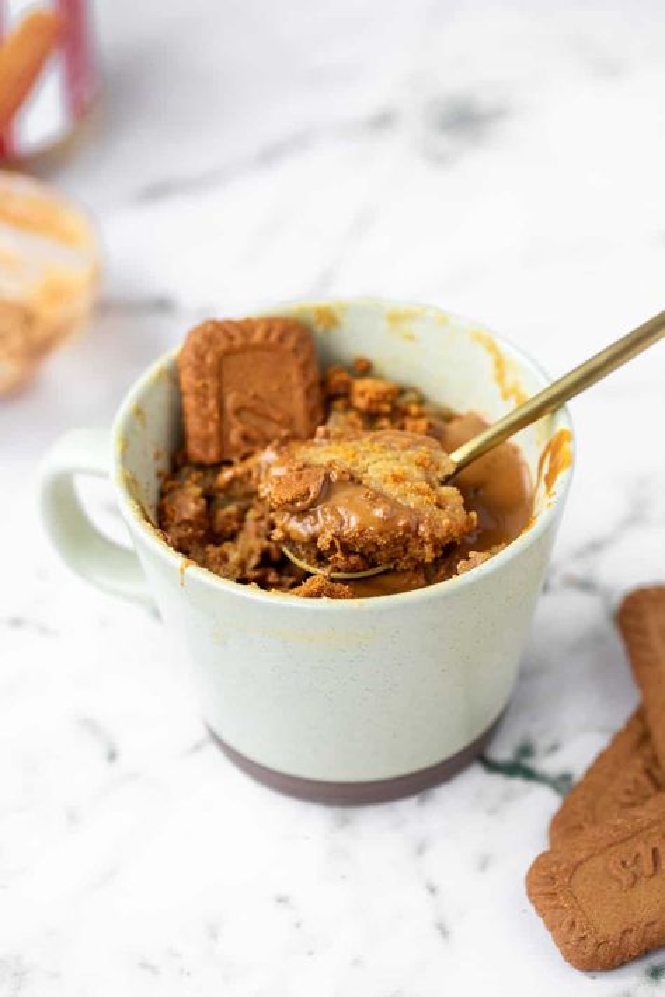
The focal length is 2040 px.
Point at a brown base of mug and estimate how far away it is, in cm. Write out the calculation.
Location: (361, 790)
Opposite edges: (243, 770), (481, 750)
Span in the image = √((481 - 243)² + (770 - 750)²) = 239 px
True span ≈ 5.0 cm
Distance from the camera = focal length · true span / span in the image = 2040 · 5.0 / 239 = 42.7 cm
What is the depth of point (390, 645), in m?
0.383
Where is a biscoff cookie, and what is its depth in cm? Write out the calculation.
Location: (247, 386)
Opposite edges: (185, 439), (310, 333)
Span in the image = √((310 - 185)² + (439 - 333)²) = 164 px
True span ≈ 3.5 cm
Distance from the camera = focal length · true span / span in the image = 2040 · 3.5 / 164 = 43.5 cm
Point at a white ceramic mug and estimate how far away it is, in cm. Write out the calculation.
Location: (331, 652)
Opposite edges: (171, 354), (449, 774)
Span in the image = √((449 - 171)² + (774 - 354)²) = 504 px
True span ≈ 10.0 cm
Distance from the camera = focal length · true span / span in the image = 2040 · 10.0 / 504 = 40.5 cm
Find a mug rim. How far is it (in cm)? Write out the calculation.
Location: (338, 603)
Opposite edges: (115, 485), (570, 477)
Span in the image = √((570 - 115)² + (485 - 477)²) = 455 px
True span ≈ 8.7 cm
Distance from the camera = focal length · true span / span in the image = 2040 · 8.7 / 455 = 39.0 cm
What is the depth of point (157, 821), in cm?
42.7
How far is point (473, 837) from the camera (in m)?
0.421
